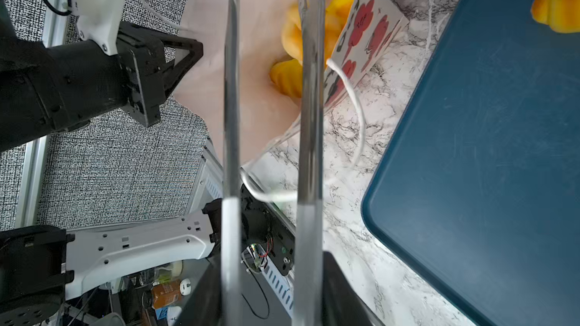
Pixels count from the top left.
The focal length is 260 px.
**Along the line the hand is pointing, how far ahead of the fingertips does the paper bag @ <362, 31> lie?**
21.4 cm or so.

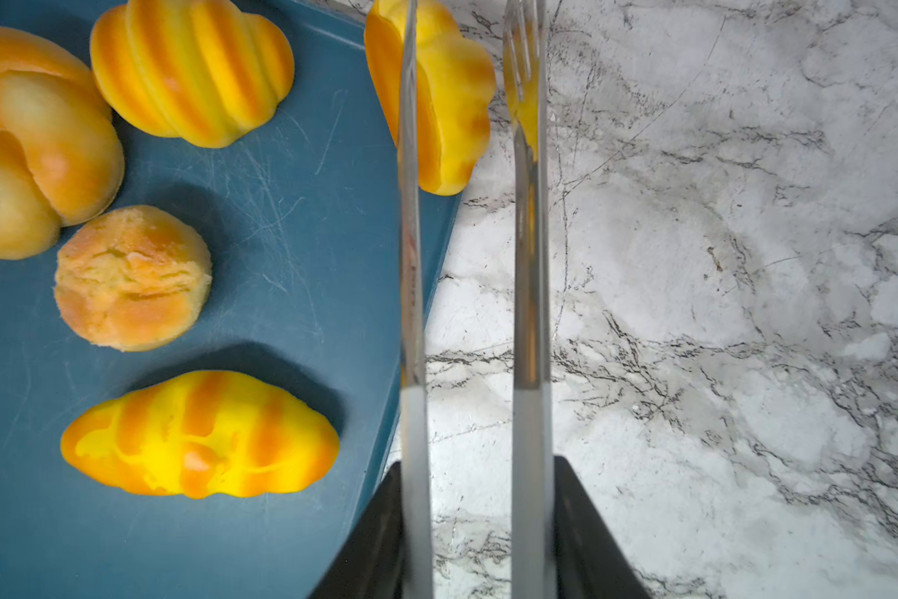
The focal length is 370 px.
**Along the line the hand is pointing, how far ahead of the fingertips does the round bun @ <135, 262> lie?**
9.5 cm or so.

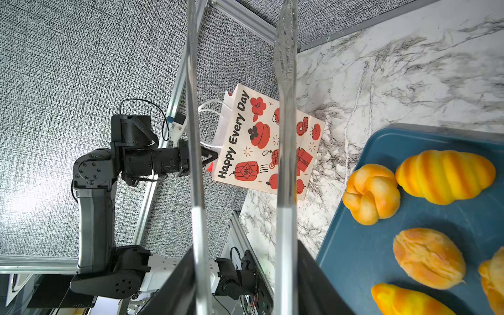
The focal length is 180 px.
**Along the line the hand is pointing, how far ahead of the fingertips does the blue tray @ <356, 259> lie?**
15.1 cm or so.

